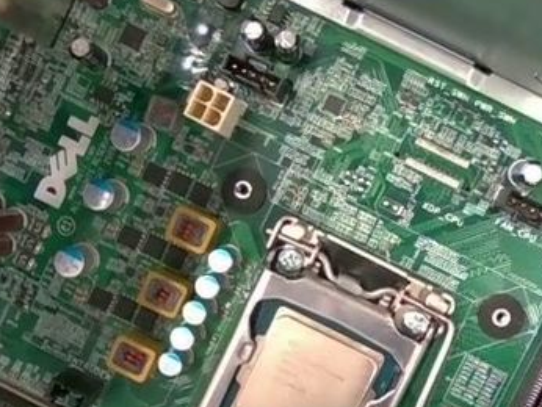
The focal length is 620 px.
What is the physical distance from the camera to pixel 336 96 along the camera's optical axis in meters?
0.163

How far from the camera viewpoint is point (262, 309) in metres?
0.159

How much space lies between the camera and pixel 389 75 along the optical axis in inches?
6.35

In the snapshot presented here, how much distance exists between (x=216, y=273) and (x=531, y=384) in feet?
0.283

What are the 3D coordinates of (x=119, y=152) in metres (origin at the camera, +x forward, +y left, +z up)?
(0.172, 0.040, 0.013)

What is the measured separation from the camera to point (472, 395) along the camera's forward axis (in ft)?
0.511

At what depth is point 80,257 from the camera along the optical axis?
16.4 cm

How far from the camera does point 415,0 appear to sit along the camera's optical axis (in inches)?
5.73

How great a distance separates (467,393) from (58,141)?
0.420 ft

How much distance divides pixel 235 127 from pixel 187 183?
0.77 inches

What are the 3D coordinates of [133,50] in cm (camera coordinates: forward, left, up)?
(17.2, 3.6, 4.0)

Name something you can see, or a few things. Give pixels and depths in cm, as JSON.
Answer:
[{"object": "cpu", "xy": [307, 382], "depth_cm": 15.6}, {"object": "green motherboard", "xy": [367, 135], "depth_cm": 16.2}]

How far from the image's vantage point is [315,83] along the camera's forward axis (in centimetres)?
16.4

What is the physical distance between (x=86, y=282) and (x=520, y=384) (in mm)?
119

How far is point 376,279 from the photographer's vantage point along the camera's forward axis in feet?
0.518
